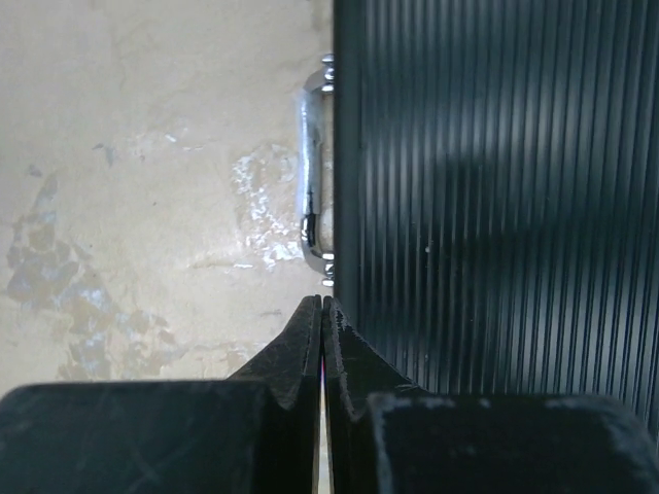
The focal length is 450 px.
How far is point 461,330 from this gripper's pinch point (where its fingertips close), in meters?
0.08

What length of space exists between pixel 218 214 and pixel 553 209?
0.20 metres

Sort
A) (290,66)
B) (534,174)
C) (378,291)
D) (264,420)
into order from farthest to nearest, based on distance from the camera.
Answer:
1. (290,66)
2. (378,291)
3. (534,174)
4. (264,420)

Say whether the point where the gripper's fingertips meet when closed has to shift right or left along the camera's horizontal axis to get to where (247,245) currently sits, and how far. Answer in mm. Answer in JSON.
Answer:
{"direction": "left", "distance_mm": 51}

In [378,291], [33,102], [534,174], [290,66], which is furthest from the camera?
[33,102]

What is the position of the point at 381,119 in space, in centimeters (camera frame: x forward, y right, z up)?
(19.7, 2.3, 5.6)

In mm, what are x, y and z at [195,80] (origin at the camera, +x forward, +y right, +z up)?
(290, -87, 108)

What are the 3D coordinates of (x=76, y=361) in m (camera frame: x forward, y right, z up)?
(0.352, -0.202, -0.092)

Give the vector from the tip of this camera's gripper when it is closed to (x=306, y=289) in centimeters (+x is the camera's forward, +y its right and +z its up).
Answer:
(13.9, -1.2, 0.1)

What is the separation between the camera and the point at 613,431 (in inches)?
1.23

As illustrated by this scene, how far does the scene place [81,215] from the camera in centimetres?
33.1

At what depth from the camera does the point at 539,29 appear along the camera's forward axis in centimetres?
17.6

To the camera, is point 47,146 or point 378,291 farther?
point 47,146

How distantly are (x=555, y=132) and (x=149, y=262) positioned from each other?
0.27m

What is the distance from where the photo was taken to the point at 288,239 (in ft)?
0.94

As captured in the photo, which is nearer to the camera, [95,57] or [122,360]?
[95,57]

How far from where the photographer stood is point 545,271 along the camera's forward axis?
0.622ft

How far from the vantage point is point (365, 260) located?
209 millimetres

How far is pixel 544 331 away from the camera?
0.636ft

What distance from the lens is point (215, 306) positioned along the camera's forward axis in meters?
0.31

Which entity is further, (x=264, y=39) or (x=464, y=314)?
(x=264, y=39)

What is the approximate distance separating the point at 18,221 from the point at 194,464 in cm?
40.1

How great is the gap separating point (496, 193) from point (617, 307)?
6.9cm

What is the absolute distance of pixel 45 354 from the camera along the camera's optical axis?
0.36 metres

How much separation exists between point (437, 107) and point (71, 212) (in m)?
0.28

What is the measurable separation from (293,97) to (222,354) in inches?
7.04

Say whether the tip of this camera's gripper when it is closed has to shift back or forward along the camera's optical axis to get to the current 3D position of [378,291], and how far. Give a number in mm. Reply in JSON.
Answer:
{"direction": "forward", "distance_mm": 62}
